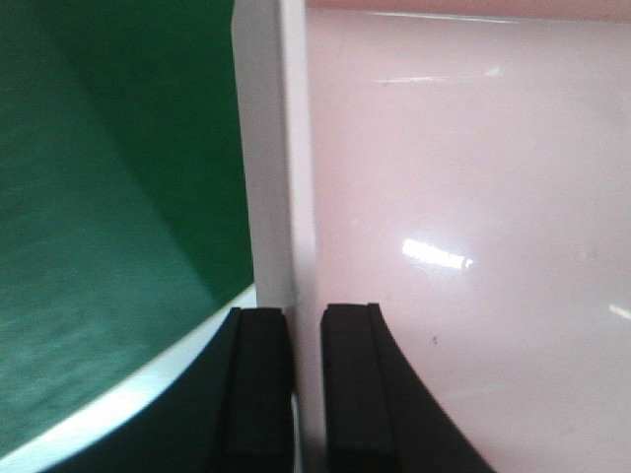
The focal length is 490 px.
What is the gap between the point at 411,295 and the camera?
0.708 ft

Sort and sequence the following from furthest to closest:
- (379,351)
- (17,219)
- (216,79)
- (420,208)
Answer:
(216,79) > (17,219) > (420,208) > (379,351)

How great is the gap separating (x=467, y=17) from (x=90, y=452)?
22.7 cm

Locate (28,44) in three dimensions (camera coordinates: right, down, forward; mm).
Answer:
(-176, -109, 313)

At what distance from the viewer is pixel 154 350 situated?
28.7cm

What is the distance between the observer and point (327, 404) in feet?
0.244

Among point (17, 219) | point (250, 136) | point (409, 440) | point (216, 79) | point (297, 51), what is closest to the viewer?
point (409, 440)

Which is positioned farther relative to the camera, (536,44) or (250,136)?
(536,44)

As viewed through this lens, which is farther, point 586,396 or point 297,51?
point 586,396

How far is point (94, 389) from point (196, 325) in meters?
0.064

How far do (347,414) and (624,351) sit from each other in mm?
204

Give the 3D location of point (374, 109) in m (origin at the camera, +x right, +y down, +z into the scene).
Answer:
(0.031, -0.047, 0.218)

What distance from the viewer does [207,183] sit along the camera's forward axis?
318 mm

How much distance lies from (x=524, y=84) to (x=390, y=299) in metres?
0.119

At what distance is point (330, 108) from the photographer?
0.209m

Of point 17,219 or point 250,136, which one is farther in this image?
point 17,219

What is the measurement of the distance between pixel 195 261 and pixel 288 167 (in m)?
0.207

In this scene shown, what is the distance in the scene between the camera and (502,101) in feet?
0.750

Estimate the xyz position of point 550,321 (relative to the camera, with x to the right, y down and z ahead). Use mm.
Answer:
(112, 48, 223)

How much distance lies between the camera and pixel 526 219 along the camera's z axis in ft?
0.753

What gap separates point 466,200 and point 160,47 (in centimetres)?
22.9

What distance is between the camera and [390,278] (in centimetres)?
21.5

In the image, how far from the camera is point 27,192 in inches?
11.49
